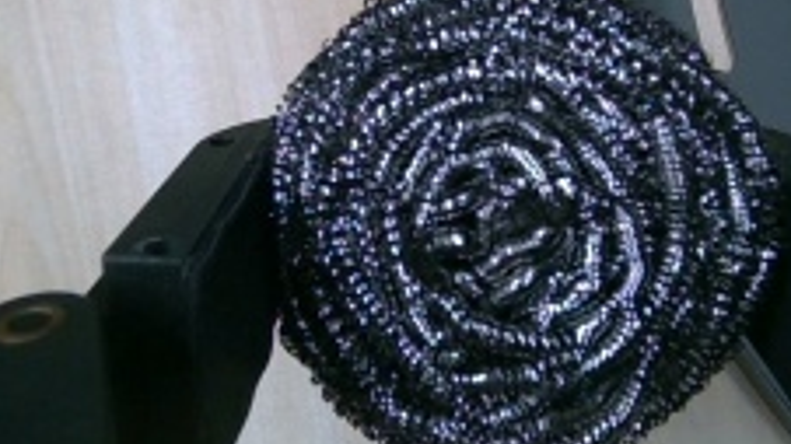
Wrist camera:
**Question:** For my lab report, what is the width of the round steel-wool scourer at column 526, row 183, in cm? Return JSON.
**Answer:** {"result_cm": 4.7}

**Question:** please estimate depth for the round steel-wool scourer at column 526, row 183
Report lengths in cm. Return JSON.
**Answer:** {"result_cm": 6.6}

